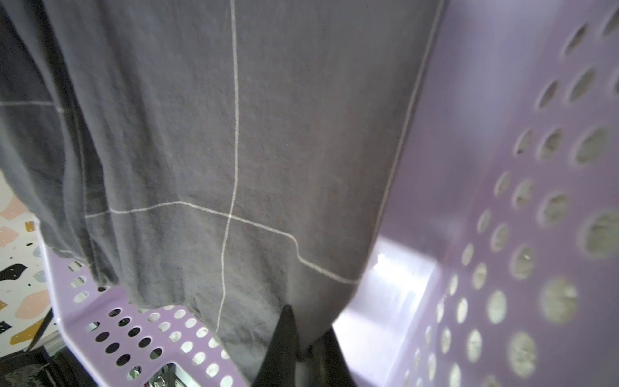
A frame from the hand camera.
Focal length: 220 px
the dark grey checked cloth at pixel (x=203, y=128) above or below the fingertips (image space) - above
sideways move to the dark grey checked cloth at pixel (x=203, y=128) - 42 mm to the left
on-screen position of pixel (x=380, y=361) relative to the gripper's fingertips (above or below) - below
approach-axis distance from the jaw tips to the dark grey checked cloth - 27 mm
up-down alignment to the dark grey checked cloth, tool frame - 70 mm up
